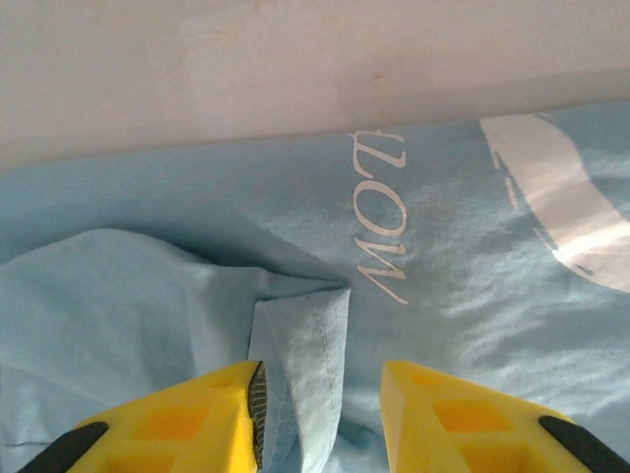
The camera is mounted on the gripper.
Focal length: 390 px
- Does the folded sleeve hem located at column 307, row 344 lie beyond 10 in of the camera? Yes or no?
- No.
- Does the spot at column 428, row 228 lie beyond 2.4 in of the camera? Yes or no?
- Yes.
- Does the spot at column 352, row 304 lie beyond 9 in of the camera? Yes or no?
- No.
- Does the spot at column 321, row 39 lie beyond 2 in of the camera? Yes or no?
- Yes.
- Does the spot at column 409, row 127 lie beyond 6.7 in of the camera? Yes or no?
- No.
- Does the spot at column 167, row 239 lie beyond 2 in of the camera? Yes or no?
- Yes.
